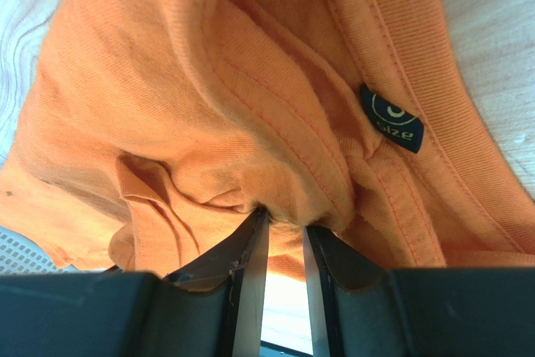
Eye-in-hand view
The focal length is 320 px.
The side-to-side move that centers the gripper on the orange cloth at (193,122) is 30 mm left.
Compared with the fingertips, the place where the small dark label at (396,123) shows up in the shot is higher.
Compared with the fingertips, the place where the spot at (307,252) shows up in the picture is lower.
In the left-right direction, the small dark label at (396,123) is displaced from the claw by 32 mm right.
